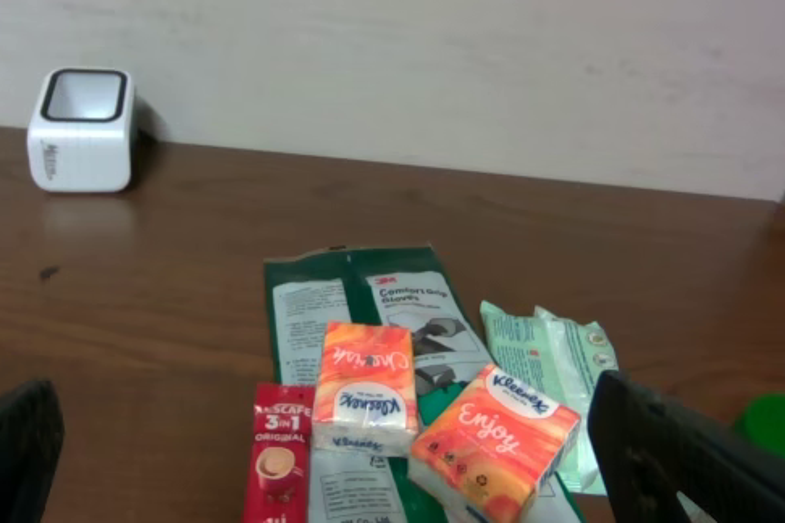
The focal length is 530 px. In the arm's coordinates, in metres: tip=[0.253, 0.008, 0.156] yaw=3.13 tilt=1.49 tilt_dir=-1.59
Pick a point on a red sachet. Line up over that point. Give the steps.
Red sachet: pixel (285, 457)
Spot straight below the gripper: below the image
Offset right in the image: about -0.006 m
Offset up in the image: about 0.102 m
Image right, in the arm's axes = (cos(yaw), sin(yaw)) = (cos(3.13), sin(3.13)) = (-1.000, 0.012)
Image up, in the arm's axes = (-sin(yaw), cos(yaw)) = (-0.012, -1.000)
Move = offset right * image right + offset up * image up = -0.006 * (-1.000, 0.012) + 0.102 * (-0.012, -1.000) = (0.005, -0.102) m
New position = tip + move = (0.253, 0.008) + (0.005, -0.102) = (0.258, -0.094) m
Length of the move = sqrt(0.005^2 + (-0.102)^2) = 0.102 m
Lined up to begin with (within 0.02 m)? 0.102 >= 0.02, so no
